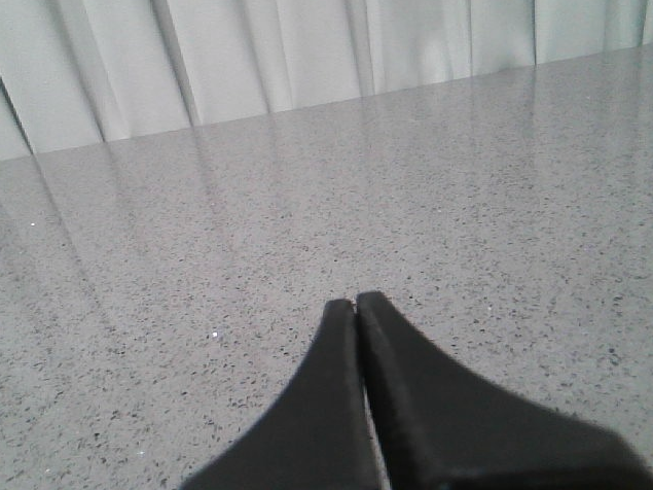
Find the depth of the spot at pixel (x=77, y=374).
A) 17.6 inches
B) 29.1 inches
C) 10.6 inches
C)

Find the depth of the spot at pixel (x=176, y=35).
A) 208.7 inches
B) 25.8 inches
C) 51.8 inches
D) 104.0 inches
B)

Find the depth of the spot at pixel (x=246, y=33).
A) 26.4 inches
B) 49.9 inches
A)

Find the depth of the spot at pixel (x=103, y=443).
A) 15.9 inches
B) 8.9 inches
B)

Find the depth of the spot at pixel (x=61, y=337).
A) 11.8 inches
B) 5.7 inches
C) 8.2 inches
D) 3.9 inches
A)

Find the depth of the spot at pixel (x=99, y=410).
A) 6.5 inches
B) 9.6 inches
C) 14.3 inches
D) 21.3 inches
B)

